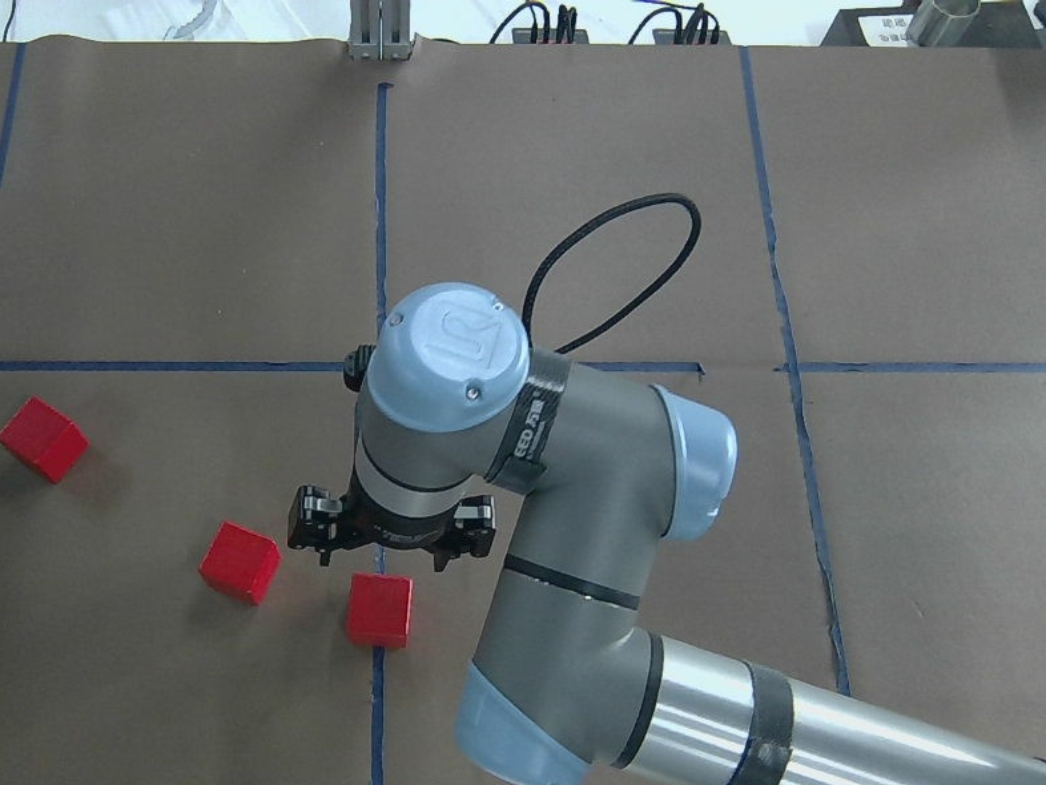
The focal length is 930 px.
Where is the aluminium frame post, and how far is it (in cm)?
(377, 29), 99.2 cm
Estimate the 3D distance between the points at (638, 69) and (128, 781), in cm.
89.2
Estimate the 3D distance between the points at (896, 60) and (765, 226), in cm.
27.9
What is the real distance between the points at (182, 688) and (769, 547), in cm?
53.2
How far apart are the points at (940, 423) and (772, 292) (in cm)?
20.0
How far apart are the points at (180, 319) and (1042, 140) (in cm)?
92.7
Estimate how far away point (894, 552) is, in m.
0.83
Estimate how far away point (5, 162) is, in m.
0.97
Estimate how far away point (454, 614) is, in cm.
81.4
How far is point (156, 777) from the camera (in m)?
0.76
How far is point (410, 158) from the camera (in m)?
0.98
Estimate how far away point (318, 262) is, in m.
0.94
